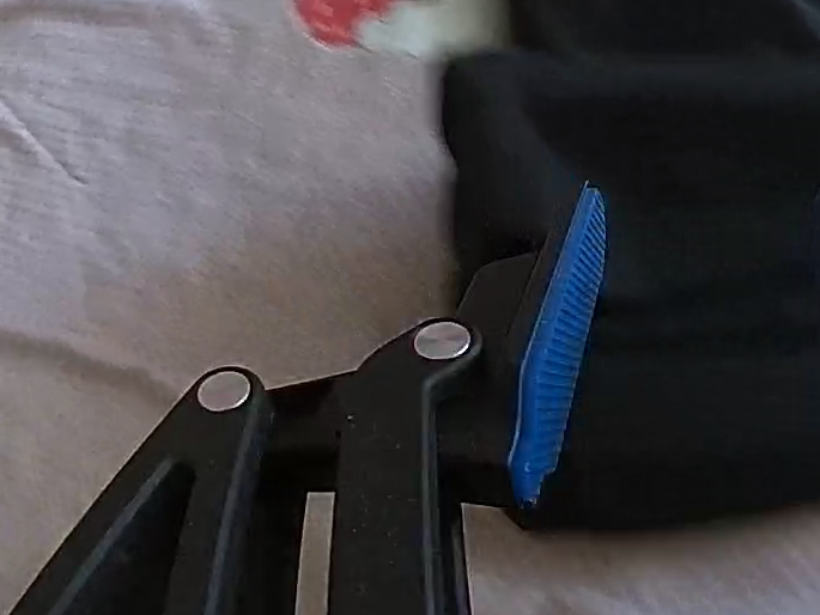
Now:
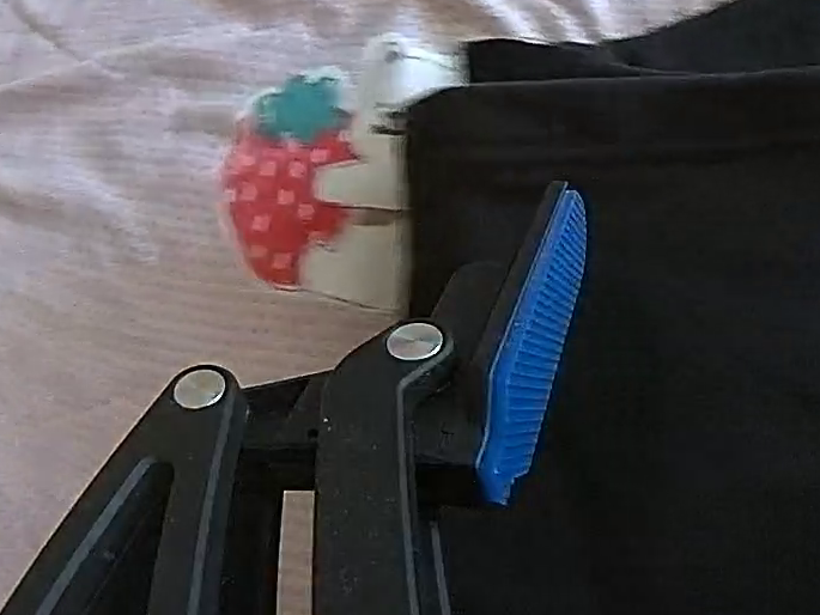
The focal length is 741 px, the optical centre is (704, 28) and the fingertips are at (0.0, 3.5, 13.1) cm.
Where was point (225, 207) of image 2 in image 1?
[291, 0]
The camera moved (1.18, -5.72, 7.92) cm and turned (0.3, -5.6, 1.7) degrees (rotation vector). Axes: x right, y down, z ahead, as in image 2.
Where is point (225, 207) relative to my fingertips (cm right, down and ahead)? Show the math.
In image 1: (291, 0)
Lens distortion: too large to triangulate
Estimated depth ≈ 17.9 cm
Right of the camera ≈ -14.0 cm
Down from the camera ≈ 5.2 cm
From the fingertips = (right, down, depth) - fingertips = (-14.0, 5.2, 17.9) - (0.0, 3.5, 13.1) = (-14.0, 1.7, 4.8) cm
Would closing now pinch that exact spot? no
